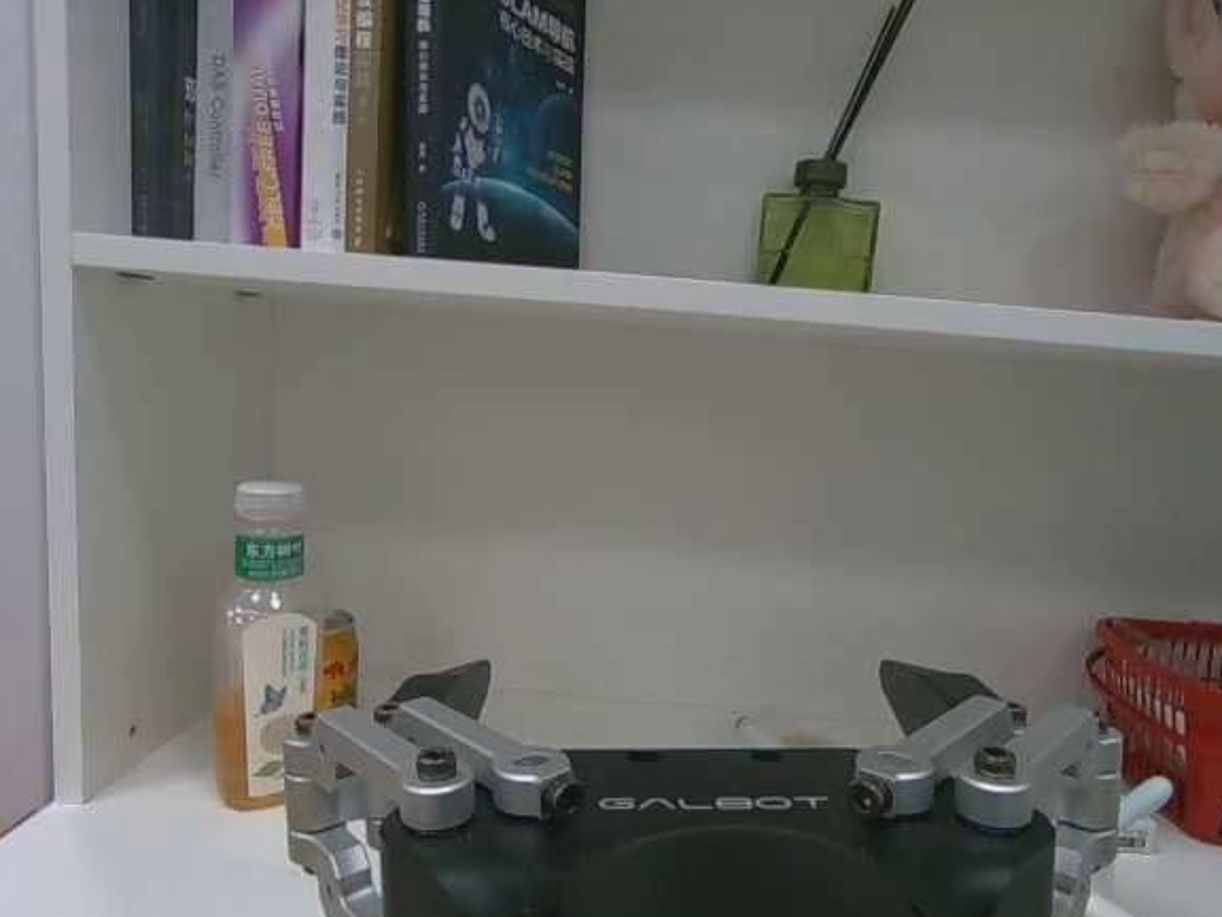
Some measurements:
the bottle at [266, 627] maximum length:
20.3 centimeters.
